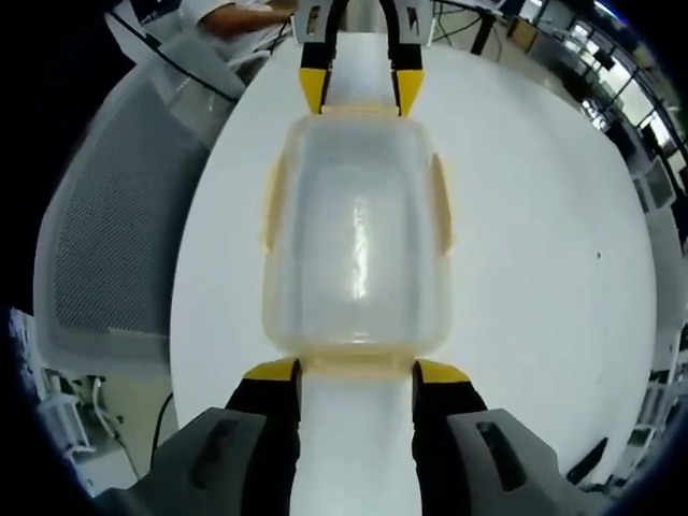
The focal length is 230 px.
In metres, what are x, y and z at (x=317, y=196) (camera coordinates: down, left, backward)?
(-0.062, 0.034, -0.208)

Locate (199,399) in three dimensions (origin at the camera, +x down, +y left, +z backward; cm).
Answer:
(14.2, 15.9, -16.2)

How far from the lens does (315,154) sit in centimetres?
21.9

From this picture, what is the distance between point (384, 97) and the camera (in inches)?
9.58

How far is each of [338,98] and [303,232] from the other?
19.4 cm

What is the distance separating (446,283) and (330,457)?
0.197 meters

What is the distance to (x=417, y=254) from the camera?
0.610 feet

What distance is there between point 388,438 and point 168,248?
324 mm

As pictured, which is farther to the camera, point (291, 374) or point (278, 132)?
point (278, 132)

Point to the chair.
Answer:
[118,226]

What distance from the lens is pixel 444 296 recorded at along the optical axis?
0.616 feet

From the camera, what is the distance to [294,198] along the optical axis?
0.207 m

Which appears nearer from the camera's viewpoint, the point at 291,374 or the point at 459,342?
the point at 291,374

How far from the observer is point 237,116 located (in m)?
0.241

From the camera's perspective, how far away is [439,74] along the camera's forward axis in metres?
0.268

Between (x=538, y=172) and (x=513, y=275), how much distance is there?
0.174m

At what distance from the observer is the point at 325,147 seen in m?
0.221
